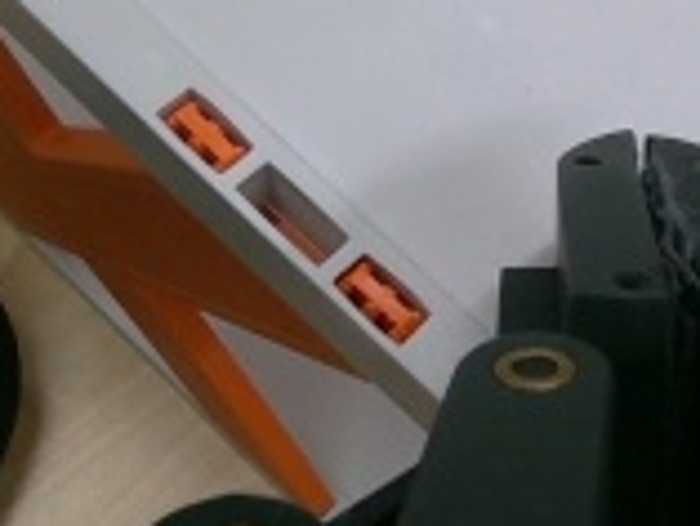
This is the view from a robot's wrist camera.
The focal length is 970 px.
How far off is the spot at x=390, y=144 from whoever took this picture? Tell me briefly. Around 11.4cm.
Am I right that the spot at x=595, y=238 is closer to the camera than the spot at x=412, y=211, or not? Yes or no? yes
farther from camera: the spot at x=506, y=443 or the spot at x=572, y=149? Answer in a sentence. That's the spot at x=572, y=149.
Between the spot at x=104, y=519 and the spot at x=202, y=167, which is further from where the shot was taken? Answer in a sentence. It would be the spot at x=104, y=519.
